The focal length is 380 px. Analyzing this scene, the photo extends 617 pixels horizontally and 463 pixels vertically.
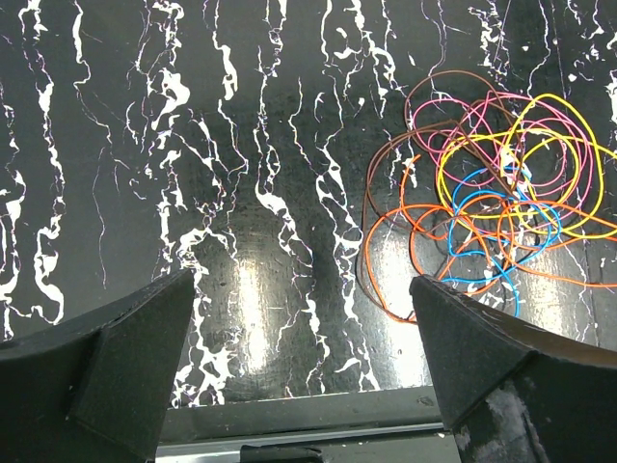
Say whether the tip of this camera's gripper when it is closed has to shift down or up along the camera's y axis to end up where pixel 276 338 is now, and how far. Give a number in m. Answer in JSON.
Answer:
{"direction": "down", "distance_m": 0.072}

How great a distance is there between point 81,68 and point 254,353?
31.3 cm

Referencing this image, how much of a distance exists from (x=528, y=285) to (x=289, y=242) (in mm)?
213

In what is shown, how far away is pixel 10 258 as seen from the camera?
348mm

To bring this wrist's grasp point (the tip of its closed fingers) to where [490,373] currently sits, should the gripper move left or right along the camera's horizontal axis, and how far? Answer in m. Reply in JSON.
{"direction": "right", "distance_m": 0.044}

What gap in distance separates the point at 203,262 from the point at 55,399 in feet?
0.906

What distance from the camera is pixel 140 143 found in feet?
1.141

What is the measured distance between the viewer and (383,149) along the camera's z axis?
33.8 centimetres

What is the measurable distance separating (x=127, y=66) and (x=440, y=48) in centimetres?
29.1

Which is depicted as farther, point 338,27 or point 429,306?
point 338,27

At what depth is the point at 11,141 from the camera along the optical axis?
13.92 inches

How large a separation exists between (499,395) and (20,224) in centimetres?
41.5

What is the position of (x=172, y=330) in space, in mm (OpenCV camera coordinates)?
(-46, 32, 125)

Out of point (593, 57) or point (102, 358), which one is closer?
point (102, 358)

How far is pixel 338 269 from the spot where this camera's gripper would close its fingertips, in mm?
187

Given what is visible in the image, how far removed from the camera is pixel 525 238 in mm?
327

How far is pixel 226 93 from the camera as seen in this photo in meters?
0.346

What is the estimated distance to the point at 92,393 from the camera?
79 millimetres

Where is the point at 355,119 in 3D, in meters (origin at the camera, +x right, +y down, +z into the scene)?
(0.041, -0.105, 0.340)

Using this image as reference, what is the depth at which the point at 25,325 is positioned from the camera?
34.5 cm

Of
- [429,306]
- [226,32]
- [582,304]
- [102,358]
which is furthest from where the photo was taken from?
[226,32]

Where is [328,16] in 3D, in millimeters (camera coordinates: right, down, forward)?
(17, -202, 346)

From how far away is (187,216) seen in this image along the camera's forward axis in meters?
0.342

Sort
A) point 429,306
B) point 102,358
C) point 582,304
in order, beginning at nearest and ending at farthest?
point 102,358
point 429,306
point 582,304

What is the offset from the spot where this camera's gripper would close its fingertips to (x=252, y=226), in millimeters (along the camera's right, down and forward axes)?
(-50, -27, 190)

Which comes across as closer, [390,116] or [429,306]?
[429,306]

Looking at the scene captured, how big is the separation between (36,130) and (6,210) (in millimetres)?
81
